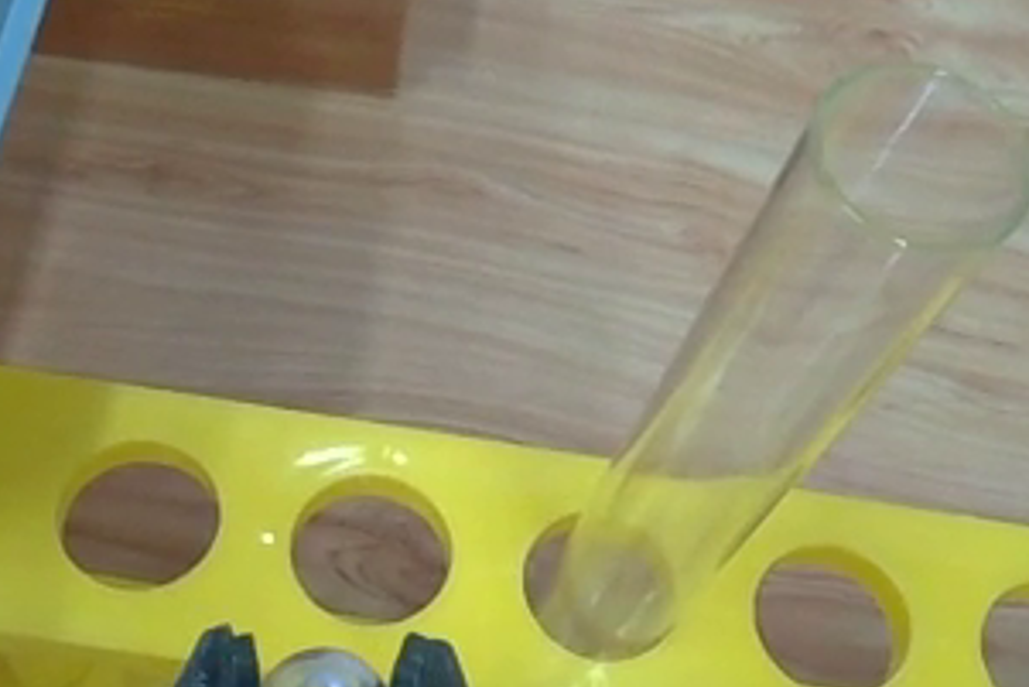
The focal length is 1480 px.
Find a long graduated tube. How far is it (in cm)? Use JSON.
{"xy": [900, 189], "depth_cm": 11.9}
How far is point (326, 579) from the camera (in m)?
0.292
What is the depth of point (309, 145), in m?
0.337
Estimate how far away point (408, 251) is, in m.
0.327
